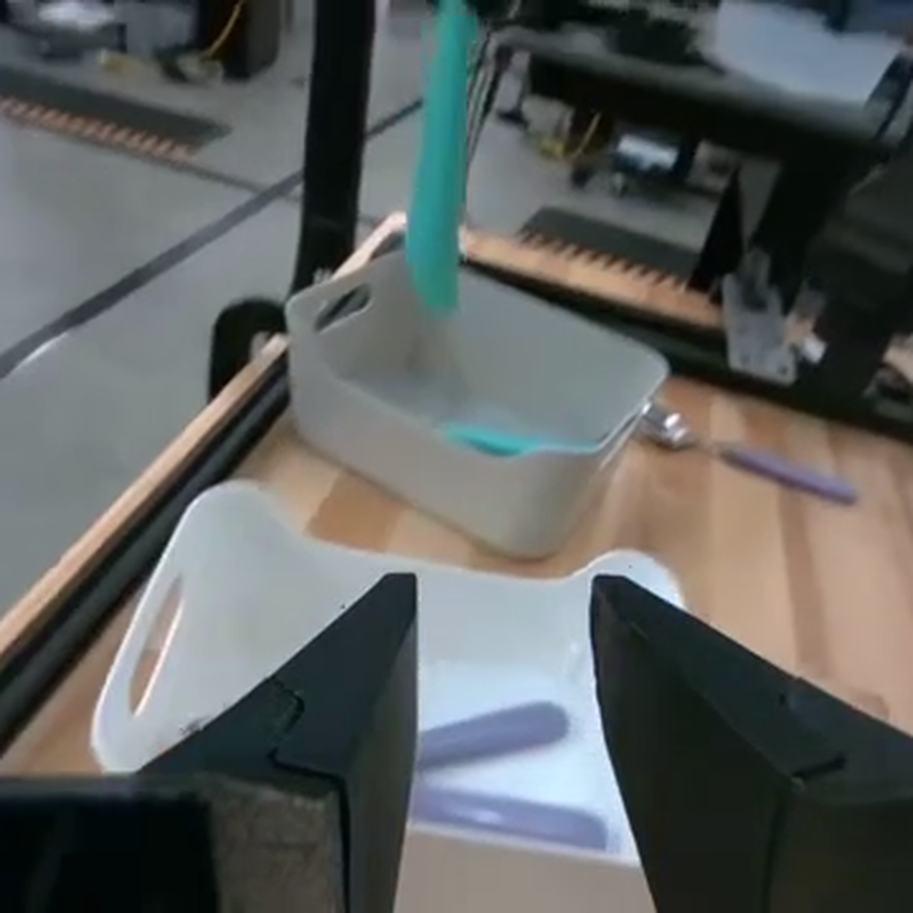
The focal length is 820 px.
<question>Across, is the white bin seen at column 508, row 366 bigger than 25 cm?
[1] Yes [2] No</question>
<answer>[2] No</answer>
